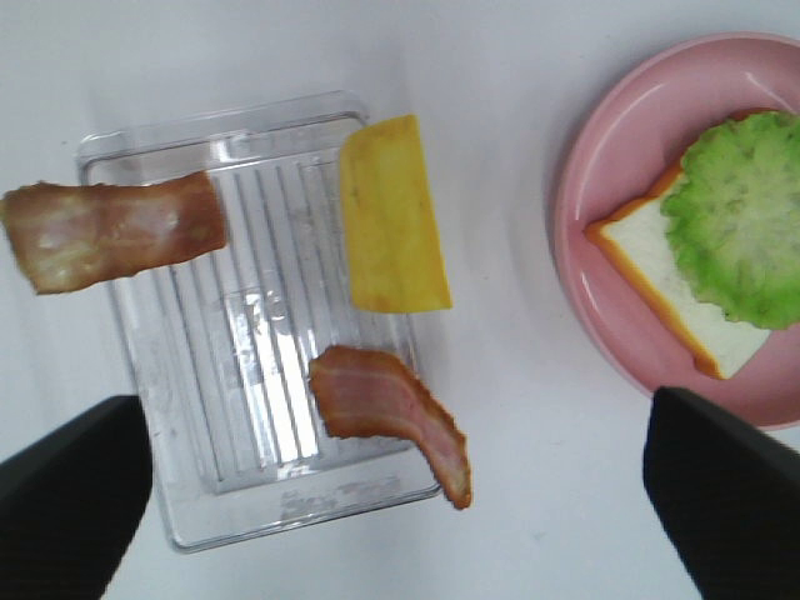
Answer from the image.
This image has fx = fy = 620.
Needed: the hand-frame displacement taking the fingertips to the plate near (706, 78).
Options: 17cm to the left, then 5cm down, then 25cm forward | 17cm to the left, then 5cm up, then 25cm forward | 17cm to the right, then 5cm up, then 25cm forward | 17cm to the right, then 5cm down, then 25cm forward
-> 17cm to the right, then 5cm up, then 25cm forward
